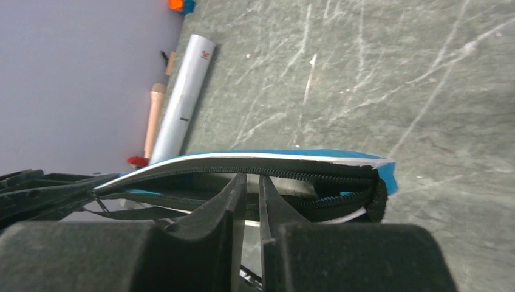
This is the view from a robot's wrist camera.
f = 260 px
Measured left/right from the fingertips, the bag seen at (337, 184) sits 0.048 meters right.
